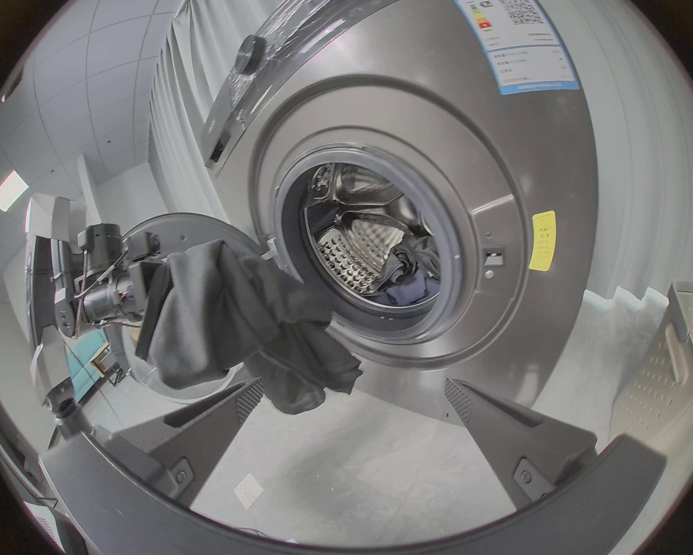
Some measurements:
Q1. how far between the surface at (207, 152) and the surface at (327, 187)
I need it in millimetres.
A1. 339 mm.

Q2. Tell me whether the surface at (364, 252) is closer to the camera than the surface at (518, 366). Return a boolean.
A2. False

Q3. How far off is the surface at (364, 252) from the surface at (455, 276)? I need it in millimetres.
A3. 441 mm.

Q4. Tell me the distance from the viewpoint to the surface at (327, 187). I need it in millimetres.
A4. 560 mm.

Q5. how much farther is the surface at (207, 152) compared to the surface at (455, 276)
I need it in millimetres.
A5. 130 mm.

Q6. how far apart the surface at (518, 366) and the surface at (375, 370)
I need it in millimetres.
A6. 307 mm.

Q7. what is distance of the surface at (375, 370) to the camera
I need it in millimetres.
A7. 430 mm.

